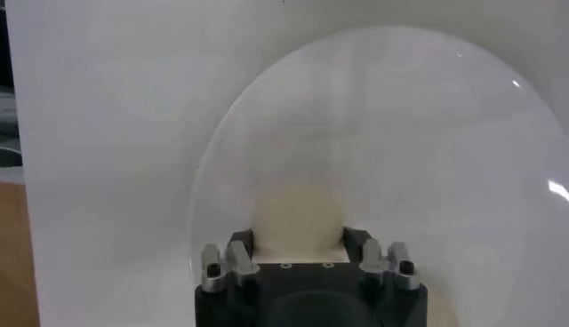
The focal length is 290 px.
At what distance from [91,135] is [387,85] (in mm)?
237

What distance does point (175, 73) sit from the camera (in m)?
0.234

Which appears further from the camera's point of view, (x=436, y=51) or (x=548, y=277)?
(x=548, y=277)

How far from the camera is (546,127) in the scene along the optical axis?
0.756ft

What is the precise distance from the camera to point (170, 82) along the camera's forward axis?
0.233m

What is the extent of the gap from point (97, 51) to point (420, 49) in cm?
25.2

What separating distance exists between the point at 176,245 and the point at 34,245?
0.112 m

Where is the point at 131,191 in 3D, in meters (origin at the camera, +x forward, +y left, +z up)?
(0.233, 0.124, -0.018)

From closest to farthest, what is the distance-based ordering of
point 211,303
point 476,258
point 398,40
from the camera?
point 211,303 < point 398,40 < point 476,258

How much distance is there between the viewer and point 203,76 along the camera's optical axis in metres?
0.235

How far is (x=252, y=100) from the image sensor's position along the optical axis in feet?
0.702

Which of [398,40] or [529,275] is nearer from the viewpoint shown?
[398,40]

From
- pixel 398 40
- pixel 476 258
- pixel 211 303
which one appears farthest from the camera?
pixel 476 258

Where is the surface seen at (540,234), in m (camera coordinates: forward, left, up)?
(0.246, -0.215, -0.055)

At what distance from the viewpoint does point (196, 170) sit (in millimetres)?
235

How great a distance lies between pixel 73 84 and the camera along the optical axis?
230 mm

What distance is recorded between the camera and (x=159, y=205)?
0.768 ft

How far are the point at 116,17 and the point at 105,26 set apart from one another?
0.012 m

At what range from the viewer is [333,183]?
0.238m

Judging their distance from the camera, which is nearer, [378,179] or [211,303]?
[211,303]

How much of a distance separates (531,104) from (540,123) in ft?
0.056

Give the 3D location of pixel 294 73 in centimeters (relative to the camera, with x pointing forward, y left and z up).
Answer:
(21.6, -0.6, 7.1)

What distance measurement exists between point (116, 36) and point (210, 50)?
7.5 cm
